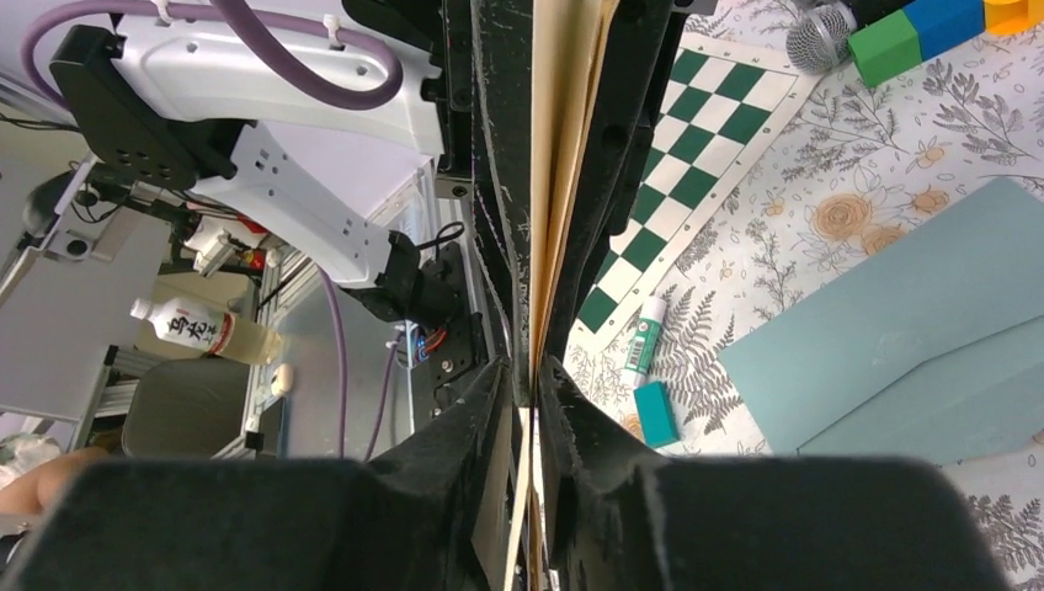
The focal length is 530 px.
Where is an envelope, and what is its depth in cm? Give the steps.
Location: (893, 368)
Opposite edges: (867, 261), (988, 454)
Size in the image = √((988 − 867)² + (454 − 261)²) = 228 px
Physical size ≈ 14.0 cm
Depth = focal length × physical size ÷ size in the image = 530 × 14.0 ÷ 228 = 32.5 cm
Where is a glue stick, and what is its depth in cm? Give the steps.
Location: (650, 319)
Opposite edges: (630, 386), (657, 297)
Size in the image = √((657 − 630)² + (386 − 297)²) = 93 px
Physical size ≈ 8.1 cm
Depth = focal length × physical size ÷ size in the image = 530 × 8.1 ÷ 93 = 46.2 cm
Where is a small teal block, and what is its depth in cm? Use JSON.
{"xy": [650, 394], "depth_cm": 44.0}
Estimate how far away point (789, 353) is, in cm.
39.3
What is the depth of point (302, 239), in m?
0.483
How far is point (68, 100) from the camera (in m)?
0.302
